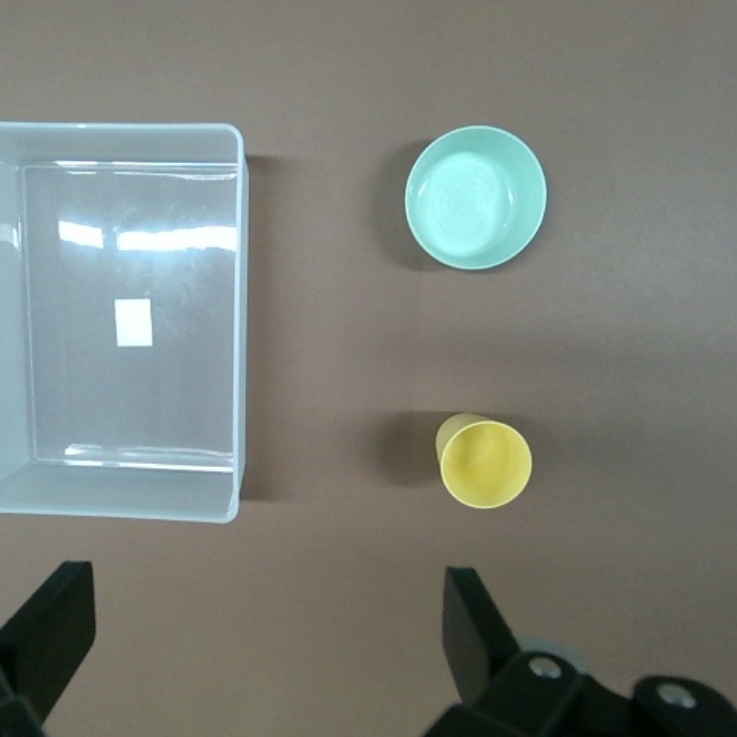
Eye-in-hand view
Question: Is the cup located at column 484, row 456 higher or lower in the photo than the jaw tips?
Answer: The cup located at column 484, row 456 is higher in the photo.

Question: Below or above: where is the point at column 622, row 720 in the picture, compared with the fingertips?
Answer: The point at column 622, row 720 appears below the fingertips in the picture.

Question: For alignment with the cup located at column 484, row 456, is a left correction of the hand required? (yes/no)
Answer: no

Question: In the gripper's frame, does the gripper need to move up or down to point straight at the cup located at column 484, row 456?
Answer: Move the gripper down.

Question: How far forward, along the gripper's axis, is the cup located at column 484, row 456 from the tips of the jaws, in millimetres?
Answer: Something like 408 mm.

